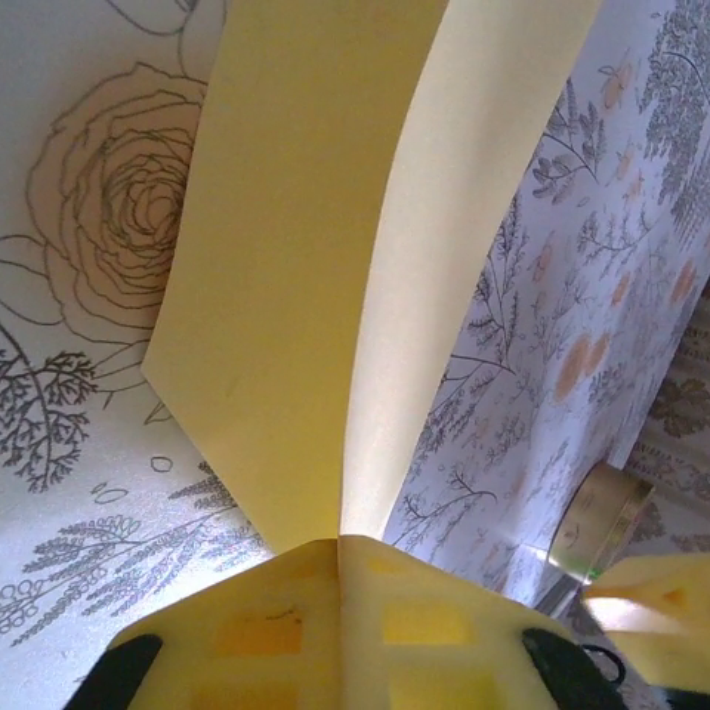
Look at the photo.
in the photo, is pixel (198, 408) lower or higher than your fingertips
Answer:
In the photo, pixel (198, 408) appears higher than the fingertips.
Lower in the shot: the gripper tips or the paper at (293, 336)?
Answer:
The gripper tips are lower in the shot.
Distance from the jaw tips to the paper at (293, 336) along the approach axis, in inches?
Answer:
Projected onto the approach axis, the distance from the fingertips to the paper at (293, 336) comes to 0.5 inches.
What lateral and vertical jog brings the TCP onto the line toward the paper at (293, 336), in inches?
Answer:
The lateral and vertical move bringing the gripper in line with the paper at (293, 336) is 0.3 inches to the left and 1.4 inches up.
